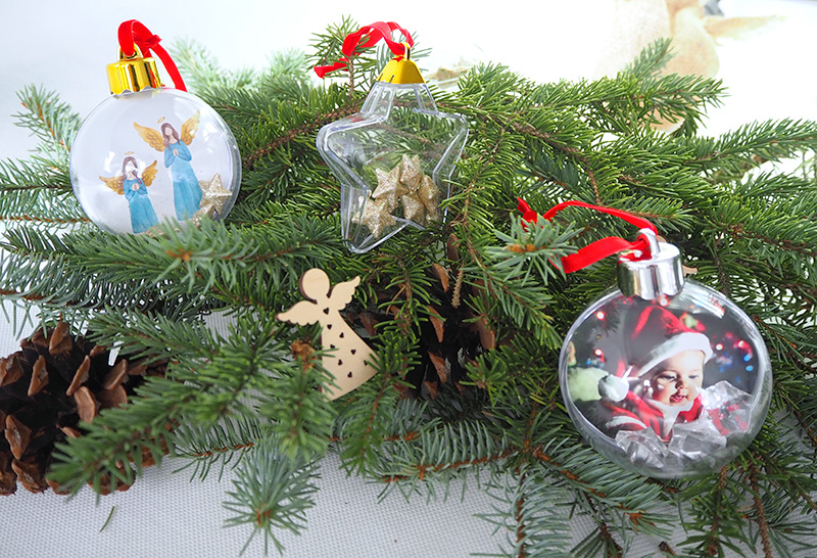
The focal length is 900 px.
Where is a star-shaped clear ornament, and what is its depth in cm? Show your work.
Pixel: (392, 159)
Opposite edges: (364, 251), (413, 63)
Span in the image = sqrt((413 - 364)^2 + (251 - 63)^2) = 194 px
Real span ≈ 8.6 cm
Distance from the camera = focal length * real span / span in the image = 900 * 8.6 / 194 = 39.9 cm
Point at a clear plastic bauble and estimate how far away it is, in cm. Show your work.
Pixel: (667, 381)
Opposite edges: (559, 365), (769, 396)
Span in the image = sqrt((769 - 559)^2 + (396 - 365)^2) = 212 px
Real span ≈ 7.9 cm
Distance from the camera = focal length * real span / span in the image = 900 * 7.9 / 212 = 33.5 cm
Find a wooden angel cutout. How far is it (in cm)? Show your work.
Pixel: (333, 330)
Opposite edges: (309, 270), (356, 387)
Span in the image = sqrt((356 - 309)^2 + (387 - 270)^2) = 126 px
Real span ≈ 5.0 cm
Distance from the camera = focal length * real span / span in the image = 900 * 5.0 / 126 = 35.7 cm
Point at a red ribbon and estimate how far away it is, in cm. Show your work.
Pixel: (599, 244)
Opposite edges: (523, 220), (649, 246)
Span in the image = sqrt((649 - 523)^2 + (246 - 220)^2) = 129 px
Real span ≈ 4.9 cm
Distance from the camera = focal length * real span / span in the image = 900 * 4.9 / 129 = 34.2 cm
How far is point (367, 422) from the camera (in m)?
0.332
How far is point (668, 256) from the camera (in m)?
0.331
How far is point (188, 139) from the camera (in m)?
0.408
